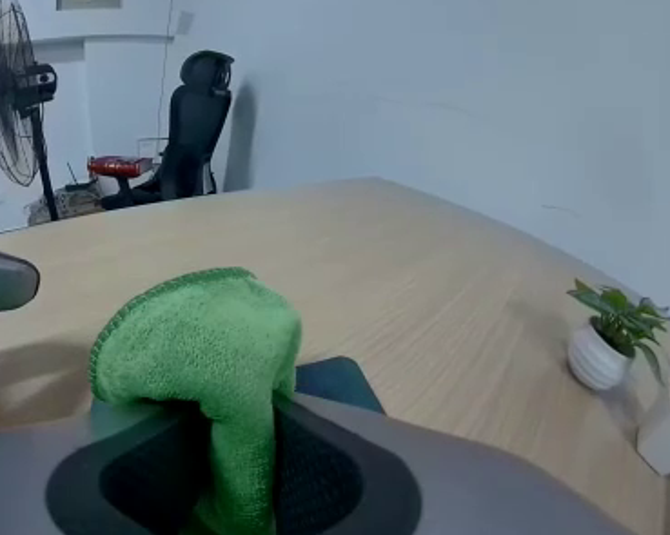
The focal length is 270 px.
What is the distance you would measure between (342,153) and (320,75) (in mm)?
314

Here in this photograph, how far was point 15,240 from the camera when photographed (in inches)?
7.63

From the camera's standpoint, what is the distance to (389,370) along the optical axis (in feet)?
0.62

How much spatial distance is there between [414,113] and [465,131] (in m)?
0.16

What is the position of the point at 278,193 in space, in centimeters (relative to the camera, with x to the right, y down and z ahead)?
(-10.1, -14.1, 50.3)

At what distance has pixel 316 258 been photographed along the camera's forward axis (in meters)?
0.31

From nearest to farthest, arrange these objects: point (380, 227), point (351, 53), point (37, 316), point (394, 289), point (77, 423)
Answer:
point (77, 423)
point (37, 316)
point (394, 289)
point (380, 227)
point (351, 53)

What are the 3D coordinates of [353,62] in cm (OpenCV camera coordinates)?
(10.2, -66.7, 81.4)

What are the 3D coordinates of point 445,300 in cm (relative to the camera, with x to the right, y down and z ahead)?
(11.1, 3.2, 28.4)

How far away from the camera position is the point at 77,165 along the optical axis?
1397 mm

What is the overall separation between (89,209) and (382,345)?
7.110 feet

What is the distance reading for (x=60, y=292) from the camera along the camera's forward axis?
0.16 metres

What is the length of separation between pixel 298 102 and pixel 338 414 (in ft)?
3.88

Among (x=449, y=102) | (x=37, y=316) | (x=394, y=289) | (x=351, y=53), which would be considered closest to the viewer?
(x=37, y=316)

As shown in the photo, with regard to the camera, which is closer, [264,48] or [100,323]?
[100,323]

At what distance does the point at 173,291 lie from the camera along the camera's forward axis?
0.09 metres

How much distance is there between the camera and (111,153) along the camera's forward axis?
1.55m

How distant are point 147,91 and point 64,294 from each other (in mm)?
2247

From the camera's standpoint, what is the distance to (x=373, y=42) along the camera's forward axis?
0.75 metres

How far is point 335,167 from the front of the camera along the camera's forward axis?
1.00 meters

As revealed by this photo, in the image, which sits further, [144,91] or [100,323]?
[144,91]

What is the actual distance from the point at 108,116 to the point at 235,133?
1150 mm
